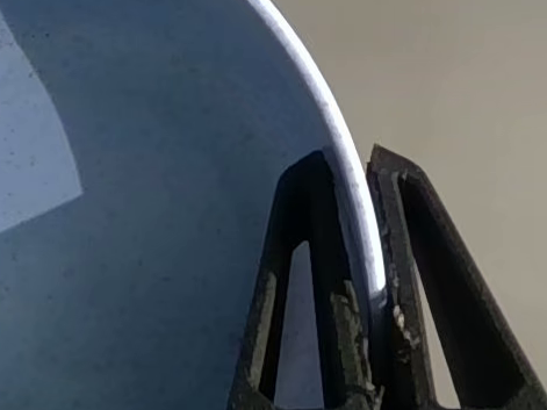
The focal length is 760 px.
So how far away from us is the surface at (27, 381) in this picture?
around 6.7 inches

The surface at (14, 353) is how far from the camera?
around 6.7 inches

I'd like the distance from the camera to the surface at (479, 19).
around 7.8 inches

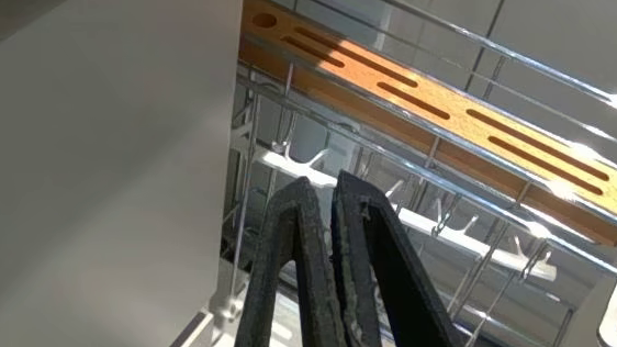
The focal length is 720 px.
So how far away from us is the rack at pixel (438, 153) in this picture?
around 21.7 inches

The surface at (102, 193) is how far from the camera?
around 12.8 inches

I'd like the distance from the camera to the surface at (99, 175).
around 12.3 inches

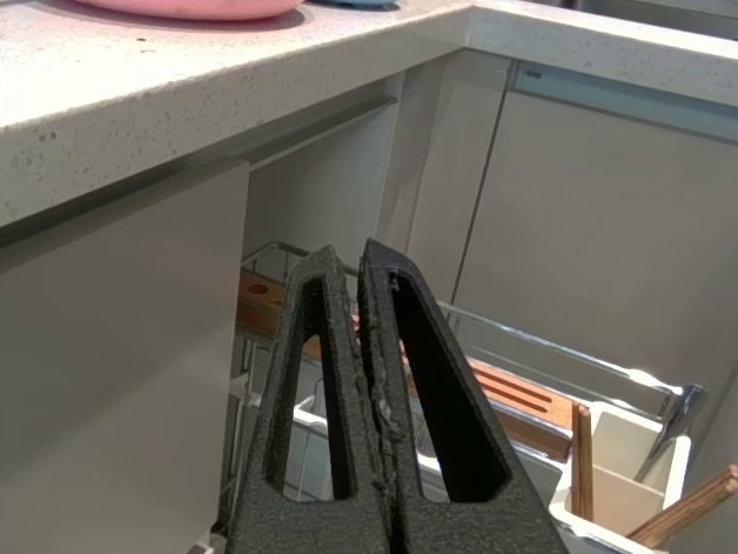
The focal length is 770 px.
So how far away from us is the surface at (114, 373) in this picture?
around 16.8 inches

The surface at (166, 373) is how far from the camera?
around 18.9 inches

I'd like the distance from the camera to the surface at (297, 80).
around 18.6 inches

